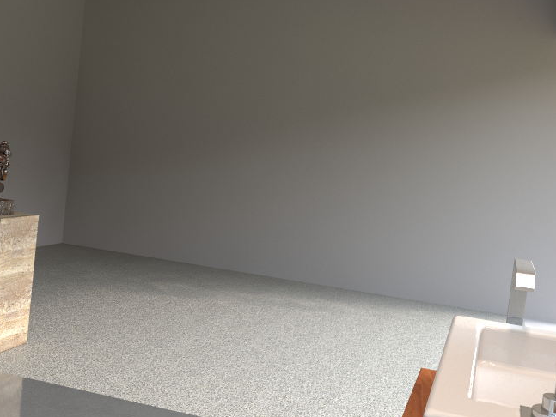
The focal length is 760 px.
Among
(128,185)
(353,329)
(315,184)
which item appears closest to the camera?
(353,329)

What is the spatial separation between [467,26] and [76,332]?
13.5ft

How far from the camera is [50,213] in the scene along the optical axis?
290 inches

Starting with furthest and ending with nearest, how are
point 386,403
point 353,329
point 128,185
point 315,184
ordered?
1. point 128,185
2. point 315,184
3. point 353,329
4. point 386,403

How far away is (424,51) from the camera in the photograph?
656cm

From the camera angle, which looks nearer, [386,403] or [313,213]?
[386,403]

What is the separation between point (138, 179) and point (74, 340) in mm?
3278

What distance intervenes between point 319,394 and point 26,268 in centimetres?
165

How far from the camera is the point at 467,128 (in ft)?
21.3

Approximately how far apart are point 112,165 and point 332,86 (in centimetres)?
231

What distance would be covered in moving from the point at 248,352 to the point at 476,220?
9.47 feet

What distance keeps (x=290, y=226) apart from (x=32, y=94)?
2616 mm

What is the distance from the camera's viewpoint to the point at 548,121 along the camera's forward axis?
6.32 metres

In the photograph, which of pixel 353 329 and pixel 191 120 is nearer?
pixel 353 329

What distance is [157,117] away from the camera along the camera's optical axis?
7283 mm

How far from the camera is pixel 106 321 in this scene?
15.6 feet

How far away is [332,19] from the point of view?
677 cm

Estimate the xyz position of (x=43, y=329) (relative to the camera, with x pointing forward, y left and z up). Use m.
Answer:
(4.39, 1.35, -0.70)

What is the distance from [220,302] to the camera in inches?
224

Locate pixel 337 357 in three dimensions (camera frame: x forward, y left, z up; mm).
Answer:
(4535, -350, -880)

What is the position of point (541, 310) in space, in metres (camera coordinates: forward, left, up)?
(6.41, -2.19, -0.85)

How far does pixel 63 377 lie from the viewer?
11.8 feet

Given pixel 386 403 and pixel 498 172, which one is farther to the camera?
pixel 498 172
